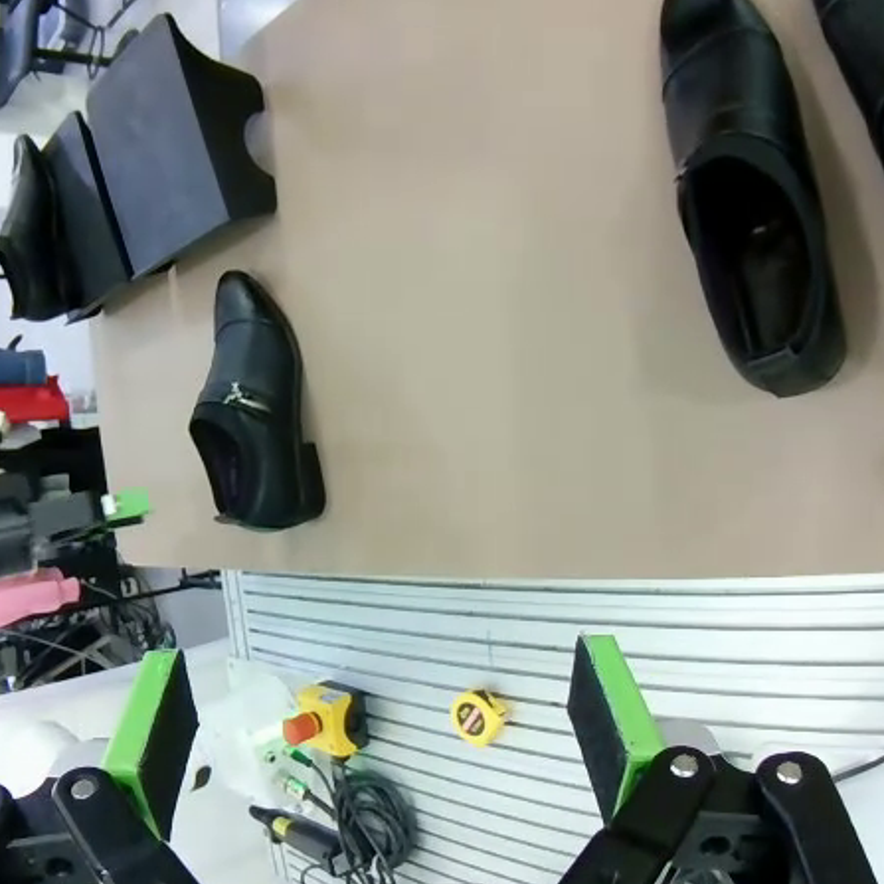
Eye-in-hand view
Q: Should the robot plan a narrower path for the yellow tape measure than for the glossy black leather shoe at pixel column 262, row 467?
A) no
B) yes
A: B
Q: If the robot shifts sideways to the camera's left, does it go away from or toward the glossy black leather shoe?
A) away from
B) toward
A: B
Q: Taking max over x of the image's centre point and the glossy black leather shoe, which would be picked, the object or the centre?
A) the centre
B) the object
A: A
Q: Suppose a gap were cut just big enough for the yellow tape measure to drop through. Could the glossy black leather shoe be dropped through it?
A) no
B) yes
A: A
